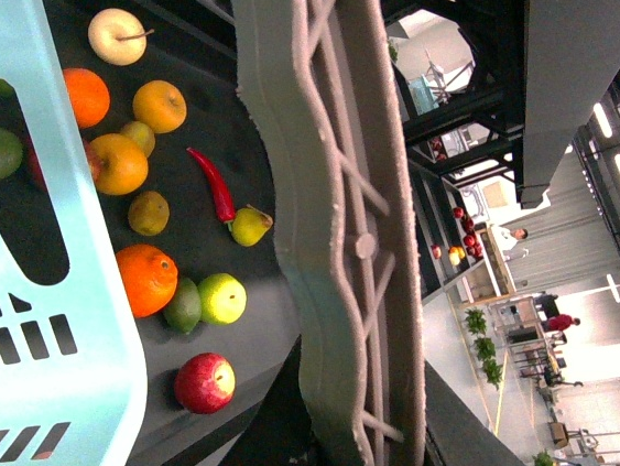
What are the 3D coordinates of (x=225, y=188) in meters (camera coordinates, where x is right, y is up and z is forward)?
(-0.155, 0.081, 0.803)

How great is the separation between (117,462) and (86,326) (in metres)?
0.068

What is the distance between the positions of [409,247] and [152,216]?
1.956ft

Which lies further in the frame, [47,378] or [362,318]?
[47,378]

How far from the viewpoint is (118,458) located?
0.204m

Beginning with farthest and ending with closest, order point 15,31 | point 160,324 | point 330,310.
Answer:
point 160,324 → point 15,31 → point 330,310

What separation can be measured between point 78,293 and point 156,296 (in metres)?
0.329

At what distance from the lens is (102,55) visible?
2.131ft

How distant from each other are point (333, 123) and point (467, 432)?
1.98 inches

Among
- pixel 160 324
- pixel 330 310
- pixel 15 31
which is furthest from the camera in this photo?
pixel 160 324

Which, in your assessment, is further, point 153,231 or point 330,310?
point 153,231

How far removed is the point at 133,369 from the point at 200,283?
0.447 metres

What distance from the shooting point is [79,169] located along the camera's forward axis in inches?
8.37

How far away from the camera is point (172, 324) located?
0.614m

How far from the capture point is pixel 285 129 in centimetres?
6.4

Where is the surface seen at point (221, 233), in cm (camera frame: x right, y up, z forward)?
(-15.9, 0.0, 79.3)

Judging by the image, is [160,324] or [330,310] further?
[160,324]

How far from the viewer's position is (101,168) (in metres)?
0.557

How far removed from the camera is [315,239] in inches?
2.47

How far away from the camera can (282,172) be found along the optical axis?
0.216 ft

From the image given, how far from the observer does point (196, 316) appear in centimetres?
63.0

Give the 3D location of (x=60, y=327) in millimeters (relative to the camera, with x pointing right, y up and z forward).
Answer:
(-132, -50, 229)

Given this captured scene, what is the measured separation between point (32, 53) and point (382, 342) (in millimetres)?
216
